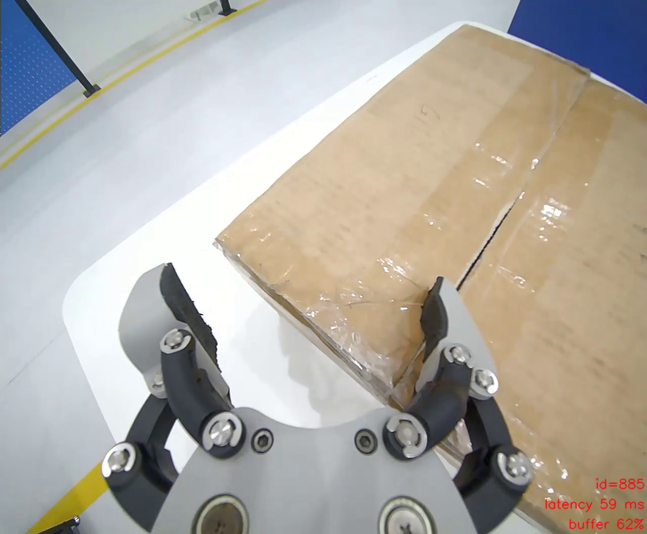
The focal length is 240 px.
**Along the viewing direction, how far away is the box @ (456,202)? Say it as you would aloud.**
thirteen centimetres

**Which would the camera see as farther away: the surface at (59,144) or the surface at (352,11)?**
the surface at (352,11)

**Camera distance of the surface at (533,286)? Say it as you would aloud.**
twelve centimetres

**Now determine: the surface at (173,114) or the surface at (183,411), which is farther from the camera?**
the surface at (173,114)

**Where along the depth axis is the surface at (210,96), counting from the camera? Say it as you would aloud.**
one hundred fifty-five centimetres

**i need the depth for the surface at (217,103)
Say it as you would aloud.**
one hundred fifty-one centimetres

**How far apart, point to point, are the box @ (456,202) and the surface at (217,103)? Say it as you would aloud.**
one hundred eighty-seven centimetres

